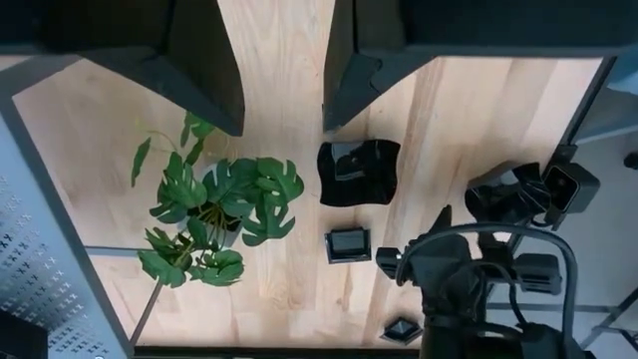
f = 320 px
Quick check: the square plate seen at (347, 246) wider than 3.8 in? nope
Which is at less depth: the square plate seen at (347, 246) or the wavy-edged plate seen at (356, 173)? the wavy-edged plate
